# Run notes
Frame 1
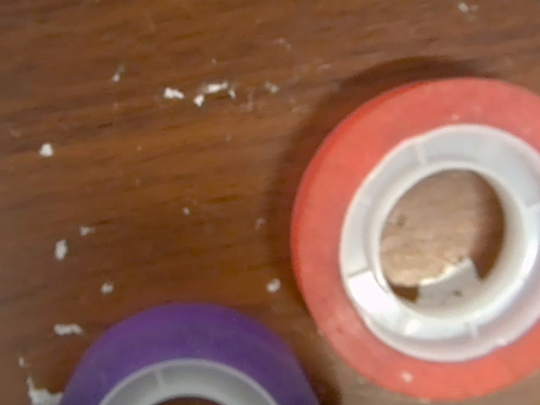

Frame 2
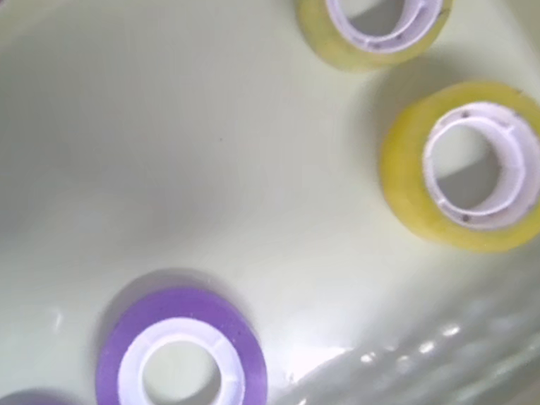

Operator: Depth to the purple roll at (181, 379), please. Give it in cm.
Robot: 15.7cm
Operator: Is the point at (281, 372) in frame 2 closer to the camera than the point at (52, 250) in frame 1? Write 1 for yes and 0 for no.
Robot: 0
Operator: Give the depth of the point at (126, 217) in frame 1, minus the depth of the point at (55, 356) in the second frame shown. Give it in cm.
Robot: -6.3cm
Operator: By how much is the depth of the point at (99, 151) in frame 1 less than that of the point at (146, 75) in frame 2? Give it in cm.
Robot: 6.2cm
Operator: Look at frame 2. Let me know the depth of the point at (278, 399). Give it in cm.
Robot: 16.4cm
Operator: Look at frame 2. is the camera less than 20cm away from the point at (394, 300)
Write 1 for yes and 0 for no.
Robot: 1
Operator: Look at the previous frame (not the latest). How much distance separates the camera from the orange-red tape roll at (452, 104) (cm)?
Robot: 8.4cm
